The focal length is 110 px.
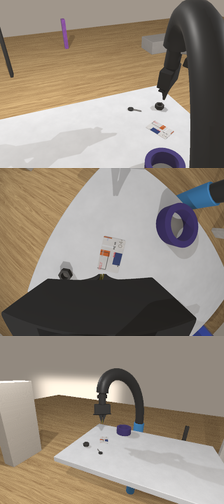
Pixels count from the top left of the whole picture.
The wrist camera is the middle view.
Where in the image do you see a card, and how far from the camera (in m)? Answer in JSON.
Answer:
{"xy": [110, 254], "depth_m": 0.269}

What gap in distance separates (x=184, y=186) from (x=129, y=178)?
1231 mm

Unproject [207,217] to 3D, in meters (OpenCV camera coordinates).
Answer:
(1.276, -0.456, 1.024)

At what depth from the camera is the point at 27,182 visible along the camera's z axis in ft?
2.81

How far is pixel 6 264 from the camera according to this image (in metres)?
1.05

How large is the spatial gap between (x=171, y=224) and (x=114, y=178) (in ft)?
0.63

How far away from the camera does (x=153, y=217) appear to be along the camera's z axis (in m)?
0.26

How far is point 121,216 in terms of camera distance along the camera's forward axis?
25.3 centimetres

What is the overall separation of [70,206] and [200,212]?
4.935ft

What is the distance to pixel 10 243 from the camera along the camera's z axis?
39.22 inches

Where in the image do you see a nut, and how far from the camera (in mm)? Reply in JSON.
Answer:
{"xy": [67, 272], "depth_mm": 258}

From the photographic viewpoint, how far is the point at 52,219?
38.48 inches

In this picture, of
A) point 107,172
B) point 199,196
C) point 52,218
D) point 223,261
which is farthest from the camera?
point 223,261

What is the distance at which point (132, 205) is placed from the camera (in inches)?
9.77

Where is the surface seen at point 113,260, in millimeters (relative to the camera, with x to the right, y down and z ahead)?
(4, 21, 273)

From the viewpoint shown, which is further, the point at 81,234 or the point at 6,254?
the point at 6,254

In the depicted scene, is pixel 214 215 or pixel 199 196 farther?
pixel 214 215

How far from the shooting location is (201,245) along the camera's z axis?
0.28 metres

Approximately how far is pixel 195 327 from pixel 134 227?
626 millimetres
